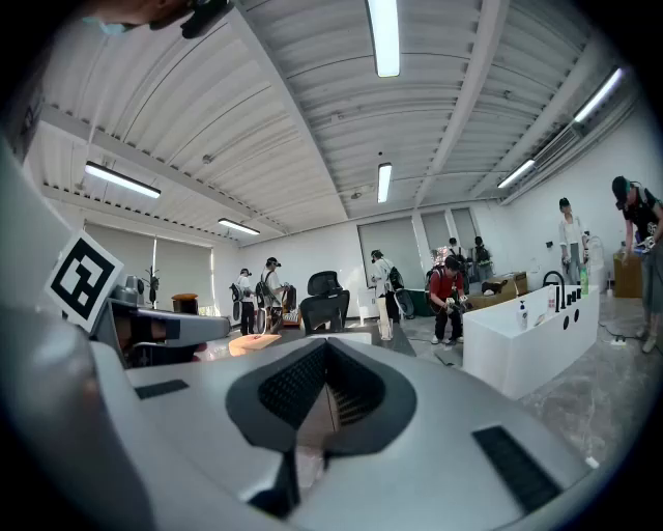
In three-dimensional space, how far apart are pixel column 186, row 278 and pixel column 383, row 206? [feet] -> 18.8 feet
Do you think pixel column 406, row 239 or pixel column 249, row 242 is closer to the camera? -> pixel column 406, row 239
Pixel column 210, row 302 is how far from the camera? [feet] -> 13.2 feet
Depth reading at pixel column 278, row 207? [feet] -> 11.1 feet
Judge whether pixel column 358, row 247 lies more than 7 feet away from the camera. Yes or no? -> yes
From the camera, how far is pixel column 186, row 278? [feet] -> 11.1 feet
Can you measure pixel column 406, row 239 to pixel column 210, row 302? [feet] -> 19.8 feet
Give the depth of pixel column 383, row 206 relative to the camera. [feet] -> 13.1 feet
